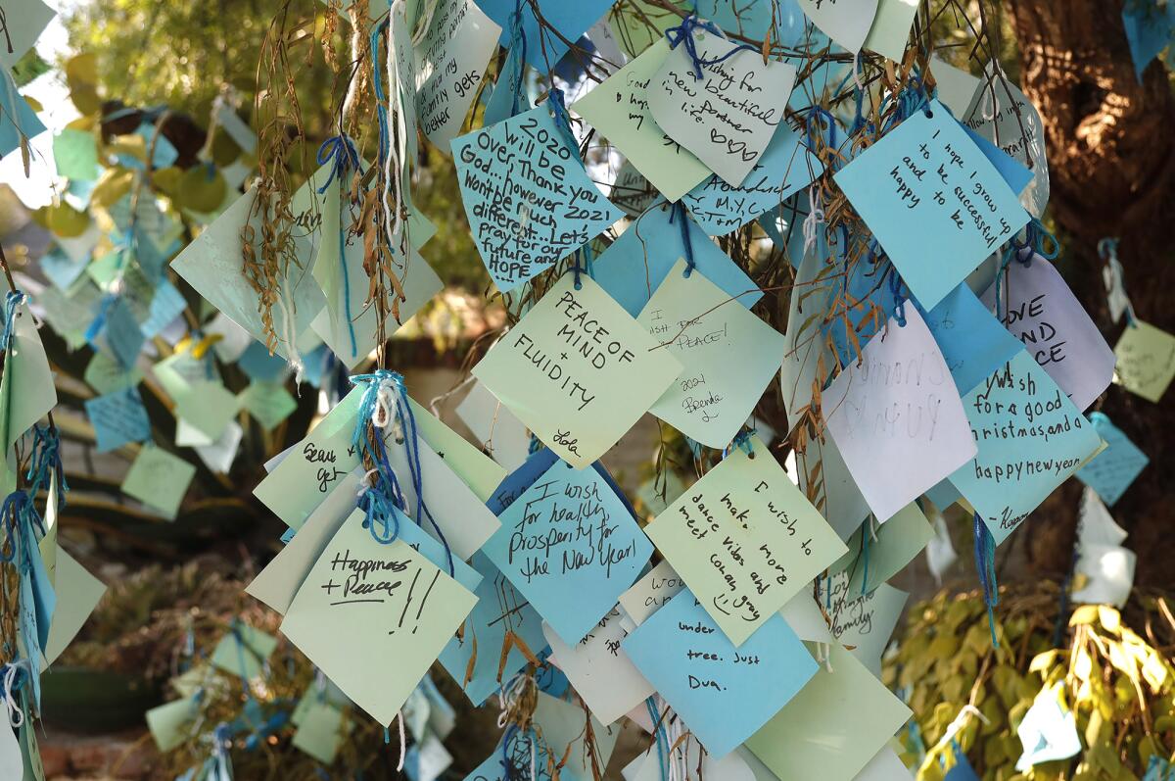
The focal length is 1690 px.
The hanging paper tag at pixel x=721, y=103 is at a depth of 1.059 m.
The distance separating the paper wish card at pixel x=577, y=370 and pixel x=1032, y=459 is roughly 0.300 m.
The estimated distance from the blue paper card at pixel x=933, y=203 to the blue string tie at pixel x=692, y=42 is 0.181 m.
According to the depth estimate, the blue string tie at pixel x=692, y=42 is 1.060 m from the camera.
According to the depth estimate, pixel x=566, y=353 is 1.063 m from the camera.
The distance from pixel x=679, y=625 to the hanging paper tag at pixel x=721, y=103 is 0.333 m.
